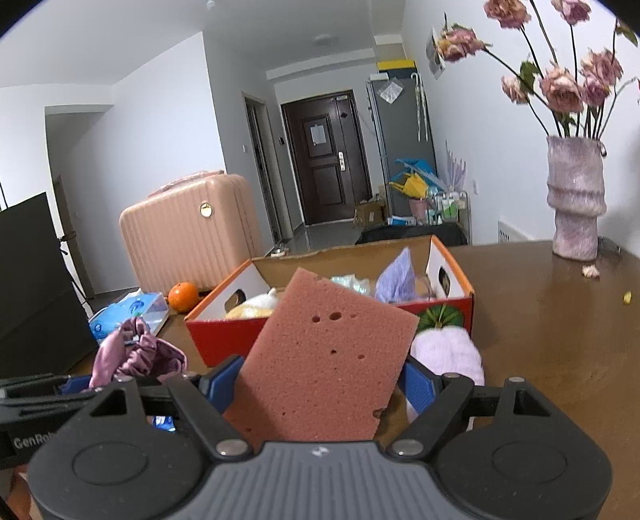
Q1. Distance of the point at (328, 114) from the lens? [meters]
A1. 4.32 m

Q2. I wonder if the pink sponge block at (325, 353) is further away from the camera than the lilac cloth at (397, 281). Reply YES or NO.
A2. NO

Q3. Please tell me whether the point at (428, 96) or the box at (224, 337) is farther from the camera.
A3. the point at (428, 96)

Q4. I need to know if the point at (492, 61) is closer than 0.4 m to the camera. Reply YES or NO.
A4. NO

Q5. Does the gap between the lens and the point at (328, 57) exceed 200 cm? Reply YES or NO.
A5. YES

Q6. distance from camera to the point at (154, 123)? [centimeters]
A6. 257 cm

